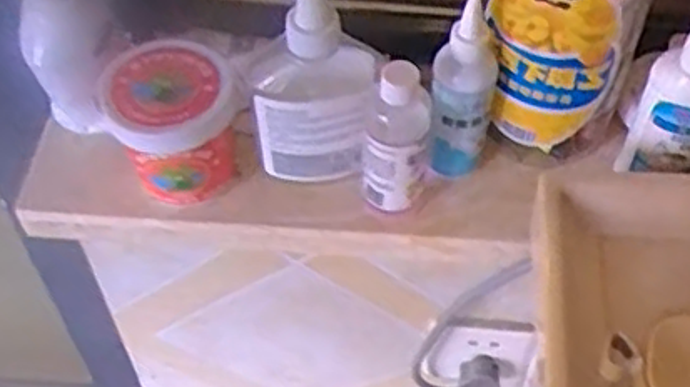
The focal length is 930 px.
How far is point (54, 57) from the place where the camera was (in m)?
0.67

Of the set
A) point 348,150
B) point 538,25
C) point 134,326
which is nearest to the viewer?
point 538,25

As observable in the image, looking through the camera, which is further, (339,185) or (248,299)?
(248,299)

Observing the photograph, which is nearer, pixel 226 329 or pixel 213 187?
pixel 213 187

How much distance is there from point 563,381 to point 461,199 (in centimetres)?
20.6

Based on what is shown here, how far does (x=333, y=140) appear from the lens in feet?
1.93

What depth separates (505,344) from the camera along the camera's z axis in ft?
2.34

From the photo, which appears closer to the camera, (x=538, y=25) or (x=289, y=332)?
(x=538, y=25)

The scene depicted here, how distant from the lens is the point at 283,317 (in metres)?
0.73

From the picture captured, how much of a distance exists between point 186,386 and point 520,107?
0.42m

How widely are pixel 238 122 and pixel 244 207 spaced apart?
67 millimetres

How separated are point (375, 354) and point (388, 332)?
1.62 inches

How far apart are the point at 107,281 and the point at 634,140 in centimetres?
40.1

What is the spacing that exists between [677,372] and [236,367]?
1.449 feet

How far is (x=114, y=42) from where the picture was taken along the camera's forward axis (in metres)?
0.62

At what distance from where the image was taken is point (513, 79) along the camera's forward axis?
0.57m

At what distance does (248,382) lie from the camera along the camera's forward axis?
81.5cm

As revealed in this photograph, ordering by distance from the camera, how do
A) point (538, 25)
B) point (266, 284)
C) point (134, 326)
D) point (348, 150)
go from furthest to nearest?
point (134, 326), point (266, 284), point (348, 150), point (538, 25)

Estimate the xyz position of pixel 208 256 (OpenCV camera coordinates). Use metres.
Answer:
(-0.096, 0.044, 0.660)

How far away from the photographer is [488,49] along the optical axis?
546 millimetres

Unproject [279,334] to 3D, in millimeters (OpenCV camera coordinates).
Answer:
(-52, 113, 753)

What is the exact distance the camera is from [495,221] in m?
0.61

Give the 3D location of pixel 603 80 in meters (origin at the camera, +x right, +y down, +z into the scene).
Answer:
(0.156, -0.068, 0.555)
